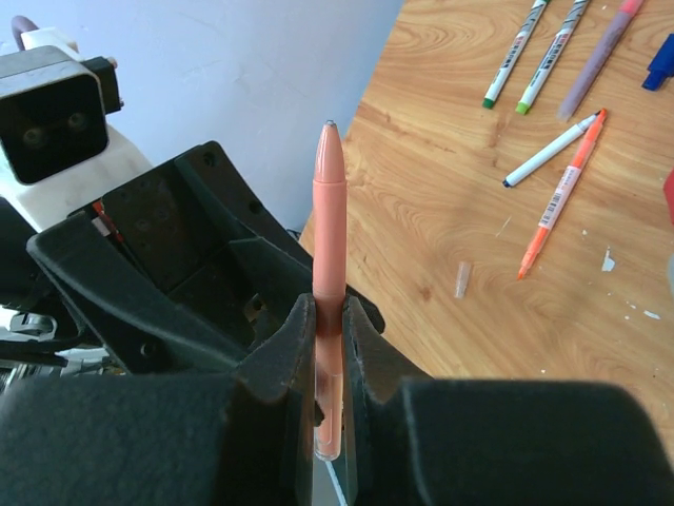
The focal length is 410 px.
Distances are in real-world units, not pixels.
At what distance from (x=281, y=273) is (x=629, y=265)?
0.727ft

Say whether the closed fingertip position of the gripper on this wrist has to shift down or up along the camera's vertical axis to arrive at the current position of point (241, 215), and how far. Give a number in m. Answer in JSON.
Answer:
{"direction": "up", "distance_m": 0.036}

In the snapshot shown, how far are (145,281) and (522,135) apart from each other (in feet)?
1.088

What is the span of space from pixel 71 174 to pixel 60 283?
0.054 meters

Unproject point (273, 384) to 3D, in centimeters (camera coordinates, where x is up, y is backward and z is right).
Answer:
(-2.4, -7.3, -1.1)

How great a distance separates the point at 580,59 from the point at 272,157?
1.614 feet

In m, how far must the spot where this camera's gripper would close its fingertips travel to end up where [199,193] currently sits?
0.087

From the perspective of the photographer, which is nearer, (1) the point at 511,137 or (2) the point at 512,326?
(2) the point at 512,326

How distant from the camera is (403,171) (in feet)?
1.651

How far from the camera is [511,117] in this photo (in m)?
0.373

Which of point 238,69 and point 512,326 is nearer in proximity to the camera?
point 512,326

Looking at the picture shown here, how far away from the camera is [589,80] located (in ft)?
1.010

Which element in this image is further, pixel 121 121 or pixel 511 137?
pixel 121 121

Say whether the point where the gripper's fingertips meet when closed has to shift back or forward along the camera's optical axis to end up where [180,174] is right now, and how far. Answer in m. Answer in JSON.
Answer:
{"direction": "forward", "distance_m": 0.045}

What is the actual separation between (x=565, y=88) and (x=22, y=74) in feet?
1.180

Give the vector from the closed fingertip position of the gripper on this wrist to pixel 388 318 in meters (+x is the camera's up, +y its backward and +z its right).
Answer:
(-0.057, -0.310, 0.067)

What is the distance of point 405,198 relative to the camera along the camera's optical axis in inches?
19.09

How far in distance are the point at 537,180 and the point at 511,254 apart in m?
0.064

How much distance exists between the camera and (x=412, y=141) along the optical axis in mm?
503

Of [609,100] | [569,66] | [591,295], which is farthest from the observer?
[569,66]

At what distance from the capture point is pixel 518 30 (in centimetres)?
39.2

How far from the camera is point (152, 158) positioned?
651 millimetres

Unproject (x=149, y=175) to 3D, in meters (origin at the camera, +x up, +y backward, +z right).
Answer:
(0.034, -0.184, -0.083)

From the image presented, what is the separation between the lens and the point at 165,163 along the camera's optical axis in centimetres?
19.0

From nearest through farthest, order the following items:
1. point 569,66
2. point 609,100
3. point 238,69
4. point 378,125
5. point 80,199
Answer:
1. point 80,199
2. point 609,100
3. point 569,66
4. point 378,125
5. point 238,69

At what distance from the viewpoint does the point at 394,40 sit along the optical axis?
0.607 meters

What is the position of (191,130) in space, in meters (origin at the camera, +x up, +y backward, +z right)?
(0.192, -0.651, -0.228)
